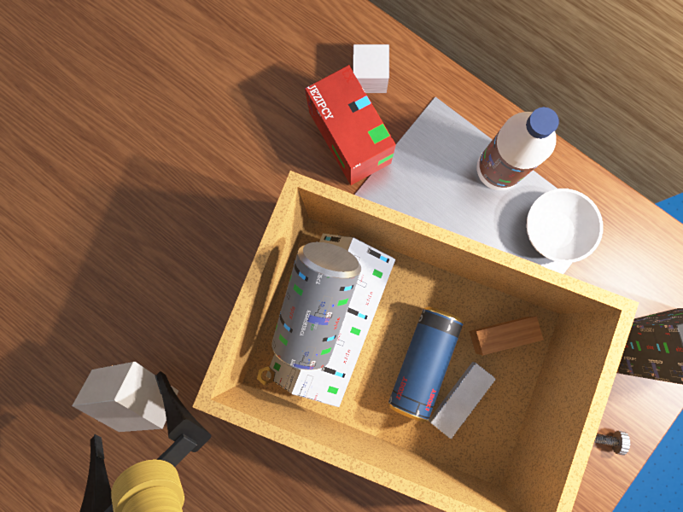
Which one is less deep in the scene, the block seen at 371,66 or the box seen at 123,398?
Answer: The box
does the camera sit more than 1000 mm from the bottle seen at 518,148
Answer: No
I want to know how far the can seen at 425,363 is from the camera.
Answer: About 662 mm
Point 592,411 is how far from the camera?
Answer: About 541 mm
